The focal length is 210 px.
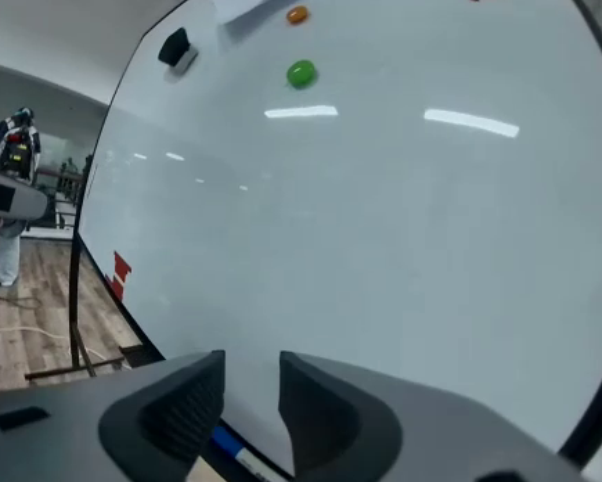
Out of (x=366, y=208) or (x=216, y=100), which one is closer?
(x=366, y=208)

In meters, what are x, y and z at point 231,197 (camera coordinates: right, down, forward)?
(-0.072, -0.047, 0.211)

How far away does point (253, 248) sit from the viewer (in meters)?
0.19

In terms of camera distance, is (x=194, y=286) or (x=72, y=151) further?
(x=72, y=151)

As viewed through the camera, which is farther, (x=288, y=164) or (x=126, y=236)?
(x=126, y=236)

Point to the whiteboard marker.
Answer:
(229, 445)

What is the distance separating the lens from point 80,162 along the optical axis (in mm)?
2680

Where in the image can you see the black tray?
[260,478]

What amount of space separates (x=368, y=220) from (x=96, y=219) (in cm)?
67.7

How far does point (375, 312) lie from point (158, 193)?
0.33m

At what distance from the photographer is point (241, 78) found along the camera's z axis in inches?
8.90

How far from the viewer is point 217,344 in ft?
0.66

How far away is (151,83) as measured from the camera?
352 mm

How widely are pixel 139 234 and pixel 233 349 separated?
0.857ft

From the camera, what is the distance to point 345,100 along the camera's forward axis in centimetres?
17.2

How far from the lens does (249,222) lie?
0.20 meters

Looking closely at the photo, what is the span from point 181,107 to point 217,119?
116 mm

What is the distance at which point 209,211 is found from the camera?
8.75 inches

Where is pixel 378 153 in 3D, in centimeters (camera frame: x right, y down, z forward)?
(6.2, -6.8, 15.9)
